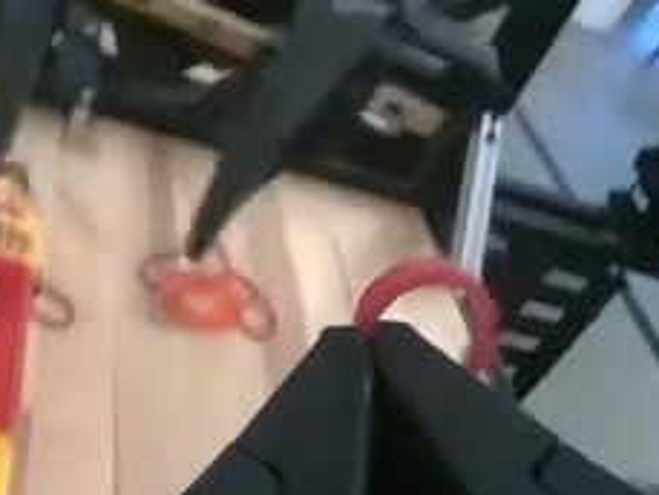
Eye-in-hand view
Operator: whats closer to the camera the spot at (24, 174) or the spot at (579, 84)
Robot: the spot at (24, 174)
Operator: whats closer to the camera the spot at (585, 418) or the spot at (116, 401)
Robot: the spot at (116, 401)
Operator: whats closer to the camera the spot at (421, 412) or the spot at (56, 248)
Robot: the spot at (421, 412)
